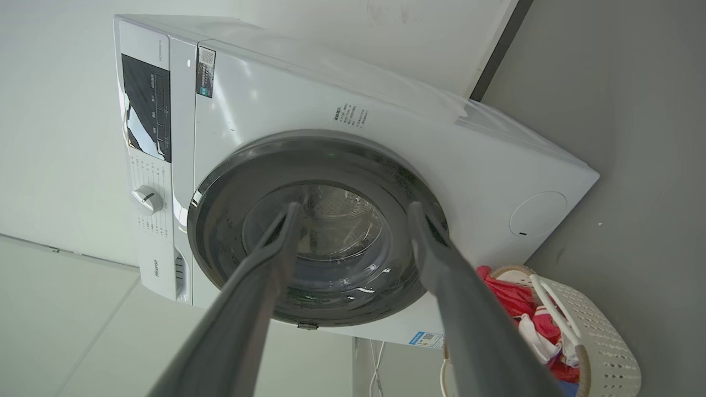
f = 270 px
range to the door @ [315, 226] - 57.5 centimetres
more distant of point [143, 337] / point [386, 121] - point [143, 337]
point [100, 190] z-depth - 116.5 centimetres
